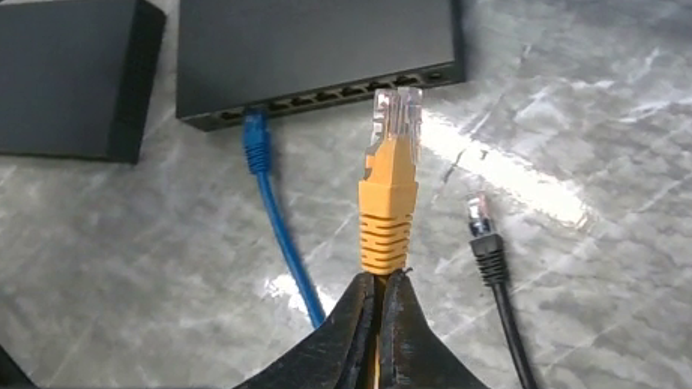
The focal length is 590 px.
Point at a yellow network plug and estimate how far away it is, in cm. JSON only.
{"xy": [389, 188], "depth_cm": 13.4}
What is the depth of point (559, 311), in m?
0.262
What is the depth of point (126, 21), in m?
0.349
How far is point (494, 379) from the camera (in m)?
0.266
